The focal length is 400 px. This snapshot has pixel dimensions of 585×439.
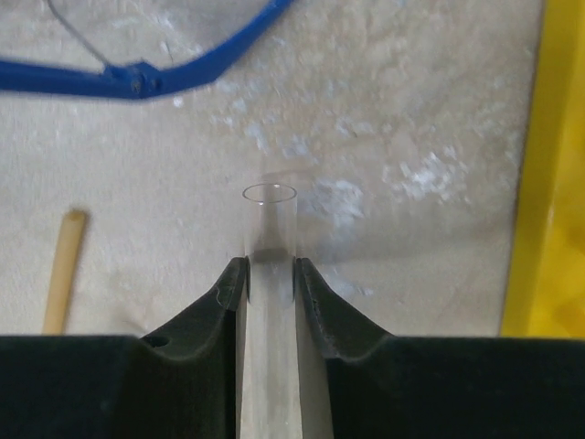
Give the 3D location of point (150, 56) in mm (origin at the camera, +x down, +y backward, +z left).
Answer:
(-52, -125, 45)

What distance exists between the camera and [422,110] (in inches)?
5.23

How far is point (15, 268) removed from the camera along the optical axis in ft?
0.512

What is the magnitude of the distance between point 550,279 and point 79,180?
174 mm

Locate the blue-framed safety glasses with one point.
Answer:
[110, 75]

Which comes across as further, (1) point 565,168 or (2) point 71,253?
(2) point 71,253

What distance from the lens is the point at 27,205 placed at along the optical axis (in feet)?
0.476

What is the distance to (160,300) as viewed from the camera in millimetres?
163

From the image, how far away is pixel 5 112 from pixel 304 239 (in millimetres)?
114

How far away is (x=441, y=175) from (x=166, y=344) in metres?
0.111

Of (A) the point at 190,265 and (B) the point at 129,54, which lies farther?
(A) the point at 190,265

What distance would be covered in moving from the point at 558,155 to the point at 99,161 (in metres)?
0.152

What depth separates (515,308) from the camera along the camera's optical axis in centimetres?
15.8

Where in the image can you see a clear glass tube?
(270,215)

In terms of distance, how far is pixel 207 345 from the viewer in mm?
68

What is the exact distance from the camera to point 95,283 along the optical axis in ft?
0.523

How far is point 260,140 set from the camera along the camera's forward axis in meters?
0.136

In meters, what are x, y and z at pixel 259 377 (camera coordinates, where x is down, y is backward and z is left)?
(0.072, -0.179, 0.015)

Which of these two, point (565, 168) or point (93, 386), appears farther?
point (565, 168)
